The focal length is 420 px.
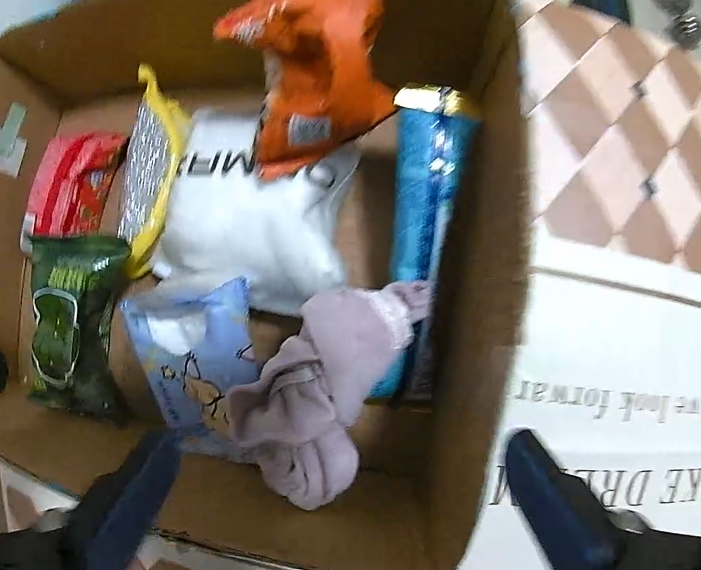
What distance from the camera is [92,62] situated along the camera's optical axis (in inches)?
8.98

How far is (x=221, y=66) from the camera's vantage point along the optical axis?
245 mm

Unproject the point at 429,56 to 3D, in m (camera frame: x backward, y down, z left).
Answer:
(-0.219, -0.135, -0.047)

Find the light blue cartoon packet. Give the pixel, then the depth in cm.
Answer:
(189, 360), 19.1 cm

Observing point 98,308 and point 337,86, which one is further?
point 98,308

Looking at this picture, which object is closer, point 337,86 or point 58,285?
point 337,86

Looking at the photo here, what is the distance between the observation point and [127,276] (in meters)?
0.243

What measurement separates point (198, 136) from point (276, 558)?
0.214 m

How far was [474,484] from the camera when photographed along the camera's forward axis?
0.446 ft

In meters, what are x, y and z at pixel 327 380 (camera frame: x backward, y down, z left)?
(-0.164, 0.038, 0.009)

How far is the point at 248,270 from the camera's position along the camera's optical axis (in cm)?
20.5

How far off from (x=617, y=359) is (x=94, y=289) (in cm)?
33.8

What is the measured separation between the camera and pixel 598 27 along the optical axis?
257mm

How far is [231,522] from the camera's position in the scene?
15.2 cm

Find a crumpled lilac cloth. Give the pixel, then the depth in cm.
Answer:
(322, 397), 16.4 cm

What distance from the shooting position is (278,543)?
0.141 metres

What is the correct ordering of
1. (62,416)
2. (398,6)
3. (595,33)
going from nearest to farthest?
(398,6)
(62,416)
(595,33)

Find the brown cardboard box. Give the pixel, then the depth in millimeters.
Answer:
(492, 234), 174 millimeters

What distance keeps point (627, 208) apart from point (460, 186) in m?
0.154

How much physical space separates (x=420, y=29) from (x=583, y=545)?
0.232 metres
